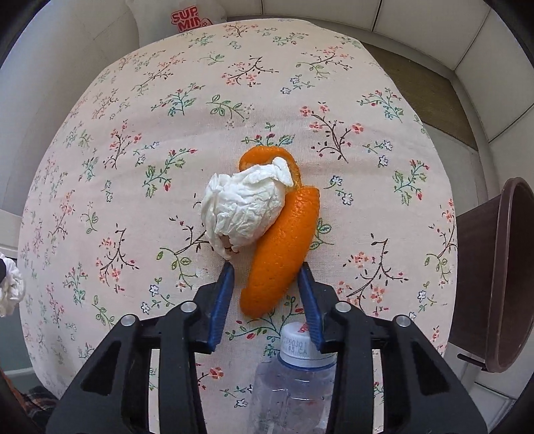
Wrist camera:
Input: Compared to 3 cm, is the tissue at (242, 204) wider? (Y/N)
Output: Y
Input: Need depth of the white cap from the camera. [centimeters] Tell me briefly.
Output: That's 8.3 cm.
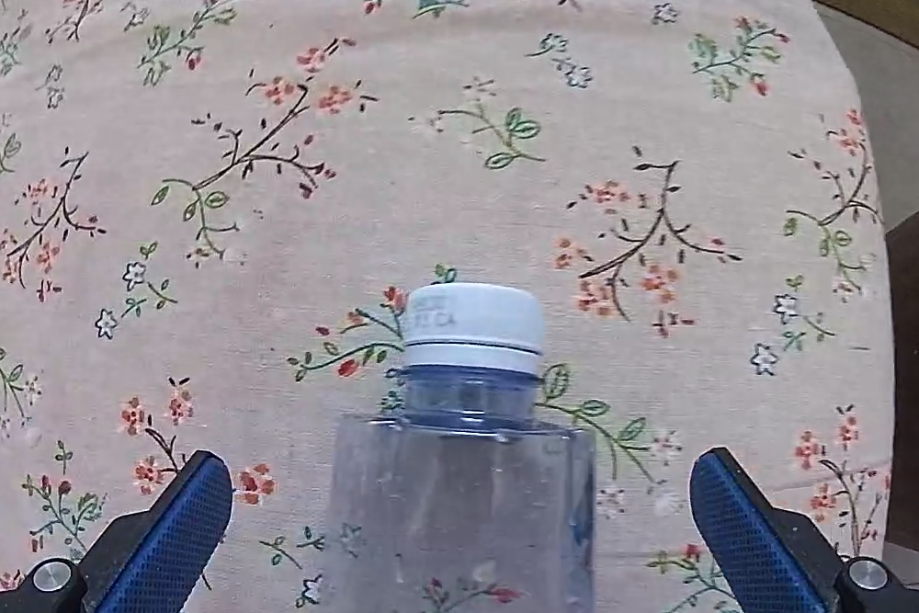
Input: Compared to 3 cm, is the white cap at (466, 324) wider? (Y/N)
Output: N
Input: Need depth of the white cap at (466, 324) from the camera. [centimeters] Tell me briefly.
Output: That's 11.5 cm.
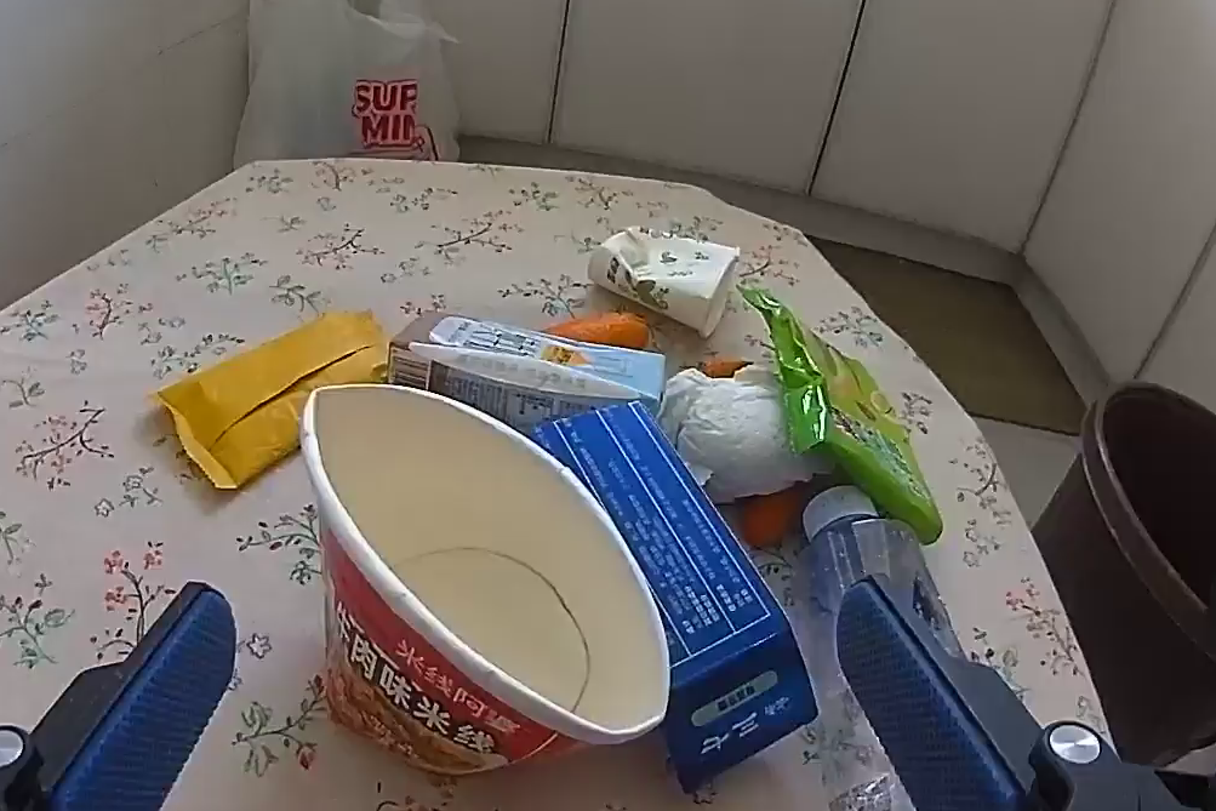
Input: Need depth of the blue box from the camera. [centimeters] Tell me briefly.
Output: That's 22.4 cm.
